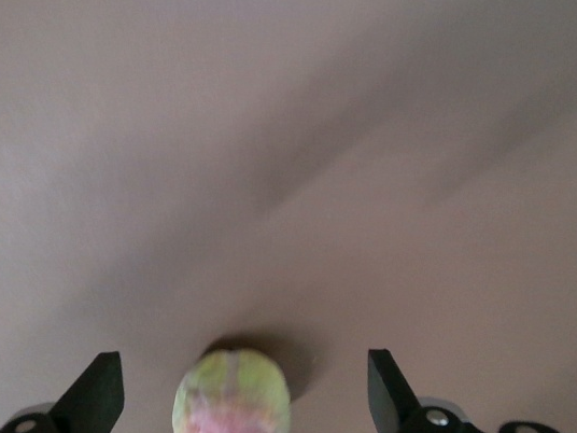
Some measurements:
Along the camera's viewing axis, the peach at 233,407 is 226 millimeters out.
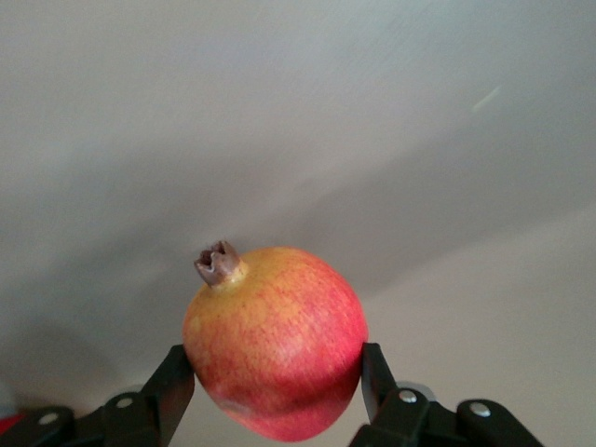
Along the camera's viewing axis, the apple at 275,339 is 126 millimeters out.
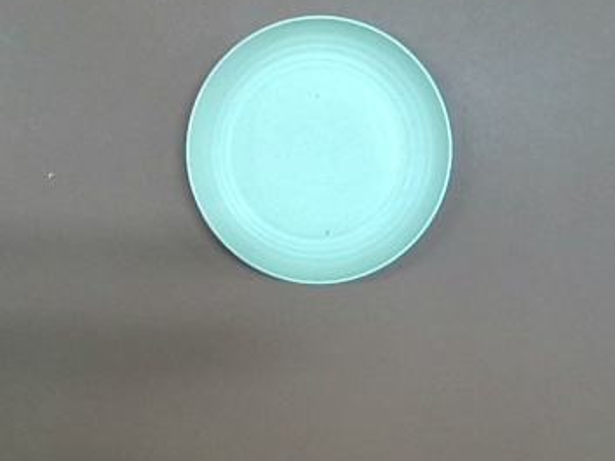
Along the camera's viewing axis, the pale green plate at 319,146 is 593 millimeters out.
